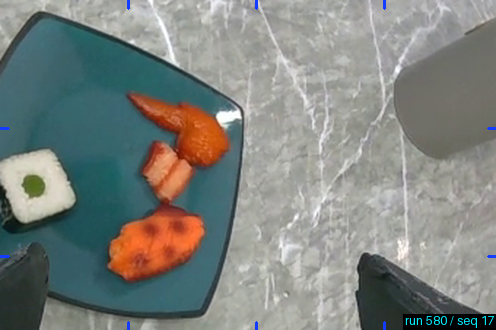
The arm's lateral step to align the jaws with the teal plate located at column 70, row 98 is 3.9 inches to the left.
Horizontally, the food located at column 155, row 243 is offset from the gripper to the left.
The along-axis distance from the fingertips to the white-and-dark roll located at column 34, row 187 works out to 5.4 inches.
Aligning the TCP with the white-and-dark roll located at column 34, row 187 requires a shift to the left.
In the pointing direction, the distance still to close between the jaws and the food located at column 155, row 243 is 5.2 inches.
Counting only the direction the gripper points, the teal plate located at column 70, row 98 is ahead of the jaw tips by 8.4 inches.
